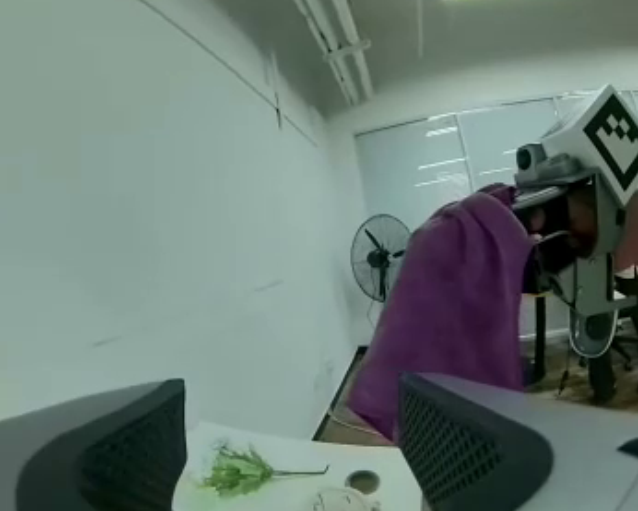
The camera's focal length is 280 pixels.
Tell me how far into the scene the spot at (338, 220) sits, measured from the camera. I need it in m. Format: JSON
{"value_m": 2.78}
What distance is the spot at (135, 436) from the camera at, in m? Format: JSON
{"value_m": 0.05}
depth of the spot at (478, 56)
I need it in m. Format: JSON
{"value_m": 2.44}
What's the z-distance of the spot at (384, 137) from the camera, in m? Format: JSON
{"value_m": 2.73}
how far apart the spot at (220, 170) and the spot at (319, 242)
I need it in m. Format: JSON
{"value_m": 1.11}
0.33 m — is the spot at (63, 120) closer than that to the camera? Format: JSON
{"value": false}
